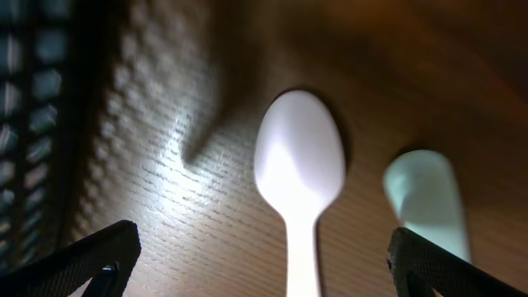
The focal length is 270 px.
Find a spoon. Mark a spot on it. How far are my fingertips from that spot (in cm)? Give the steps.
Where the fingertips would meet: pixel (261, 245), depth ≈ 9.5 cm
Spoon: pixel (299, 156), depth ≈ 10.1 cm
Forward = object depth − fingertip depth = 10.1 − 9.5 = 0.6 cm
Right of the fingertips ≈ 1.5 cm
Down from the fingertips ≈ -3.1 cm
Total distance = √(forward² + right² + down²) = √(0.6² + 1.5² + (-3.1)²) = 3.5 cm
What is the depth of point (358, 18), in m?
0.083
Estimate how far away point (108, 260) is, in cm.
7.9
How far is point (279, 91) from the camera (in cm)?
9.7
